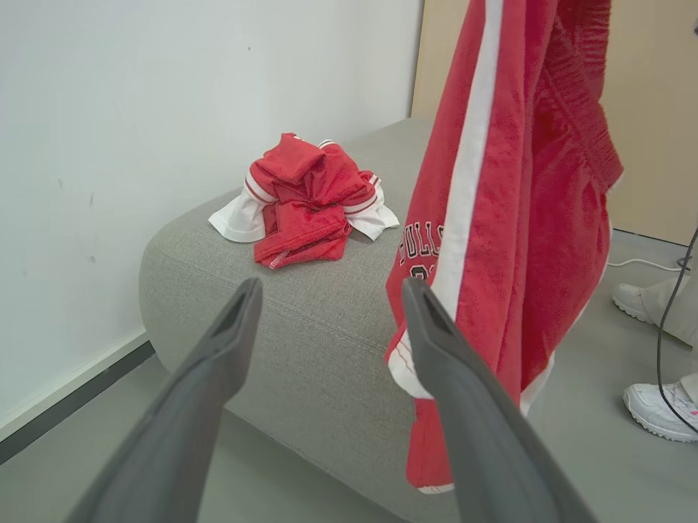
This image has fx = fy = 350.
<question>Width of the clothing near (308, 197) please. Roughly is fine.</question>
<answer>I'd say 15 cm.</answer>
